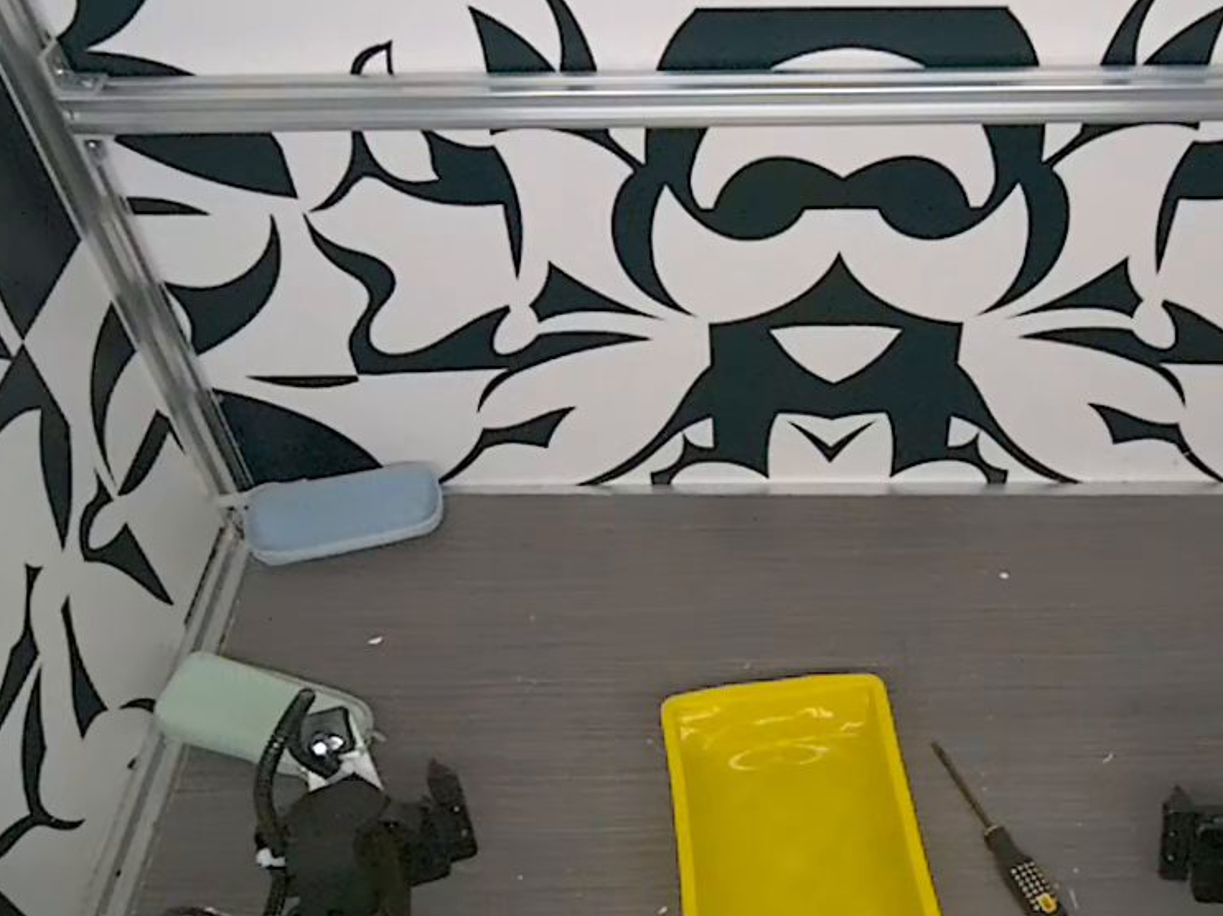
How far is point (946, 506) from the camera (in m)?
1.243
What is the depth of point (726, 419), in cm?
122.3
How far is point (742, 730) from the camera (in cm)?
104.6
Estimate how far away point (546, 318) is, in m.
1.137
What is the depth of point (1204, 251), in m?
1.091
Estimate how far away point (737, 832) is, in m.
1.027
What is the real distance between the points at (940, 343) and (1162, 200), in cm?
22.5
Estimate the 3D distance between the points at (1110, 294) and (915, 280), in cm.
17.3
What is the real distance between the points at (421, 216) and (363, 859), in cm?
57.1
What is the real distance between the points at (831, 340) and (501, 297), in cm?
30.0
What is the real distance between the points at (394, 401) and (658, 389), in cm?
25.4
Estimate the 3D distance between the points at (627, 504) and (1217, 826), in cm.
64.9
